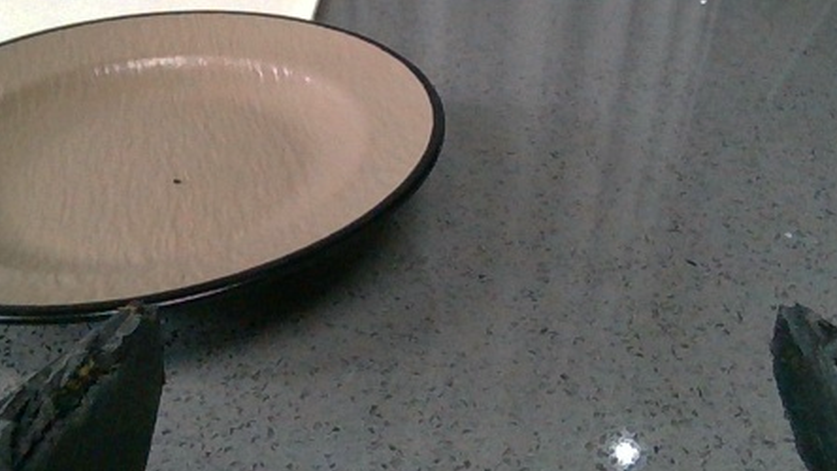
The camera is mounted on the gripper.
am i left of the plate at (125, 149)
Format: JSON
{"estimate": false}
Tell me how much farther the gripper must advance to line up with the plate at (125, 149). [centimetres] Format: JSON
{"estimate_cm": 19.9}
